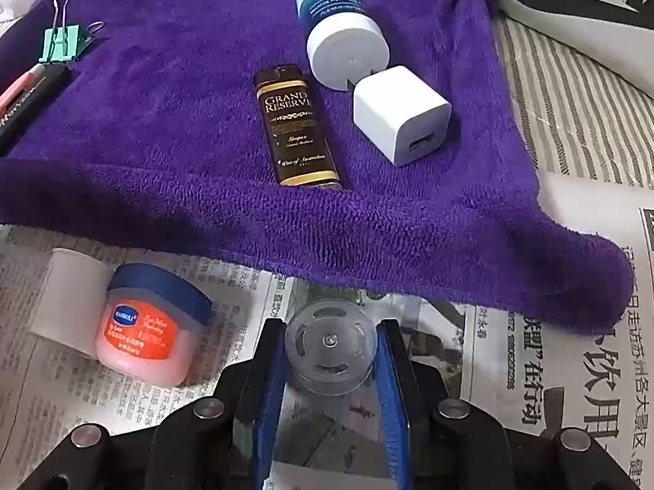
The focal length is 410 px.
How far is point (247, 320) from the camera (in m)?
0.132
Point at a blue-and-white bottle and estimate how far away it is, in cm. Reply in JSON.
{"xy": [337, 27], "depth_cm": 15.7}
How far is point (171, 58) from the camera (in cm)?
20.9
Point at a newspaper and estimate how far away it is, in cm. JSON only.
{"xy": [619, 373], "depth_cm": 11.1}
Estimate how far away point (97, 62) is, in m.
0.217
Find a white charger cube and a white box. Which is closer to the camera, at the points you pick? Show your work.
White charger cube: pixel (402, 120), depth ~ 13.8 cm
White box: pixel (70, 291), depth ~ 11.3 cm
Compare the depths: 11.3 < 13.8
Closer to the camera: white box
